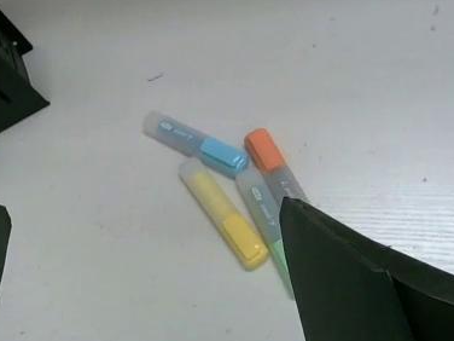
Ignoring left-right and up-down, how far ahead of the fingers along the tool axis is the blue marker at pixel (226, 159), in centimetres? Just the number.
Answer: 19.5
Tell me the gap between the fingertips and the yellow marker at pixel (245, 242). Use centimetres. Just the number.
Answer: 26.9
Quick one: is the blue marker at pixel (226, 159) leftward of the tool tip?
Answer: nope
